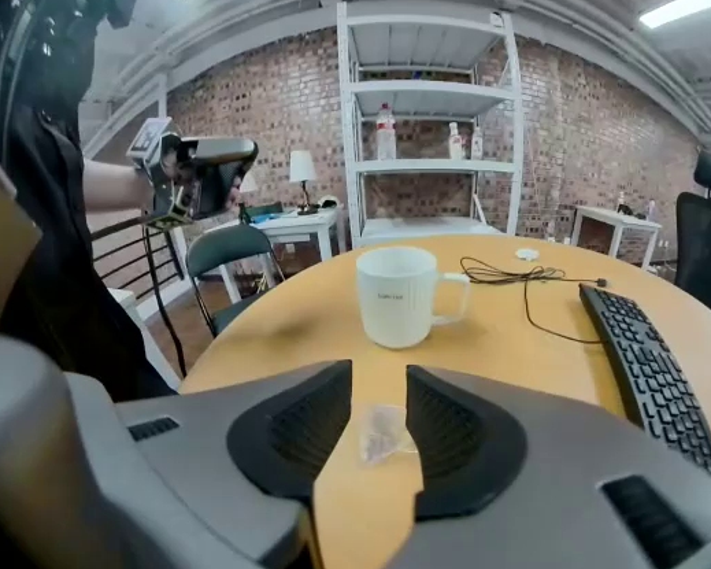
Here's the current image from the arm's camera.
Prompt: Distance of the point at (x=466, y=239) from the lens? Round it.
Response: The depth is 2 ft.

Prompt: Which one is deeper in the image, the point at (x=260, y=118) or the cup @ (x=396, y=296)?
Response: That would be the point at (x=260, y=118).

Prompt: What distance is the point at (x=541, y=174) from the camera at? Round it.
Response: Depth: 4 ft.

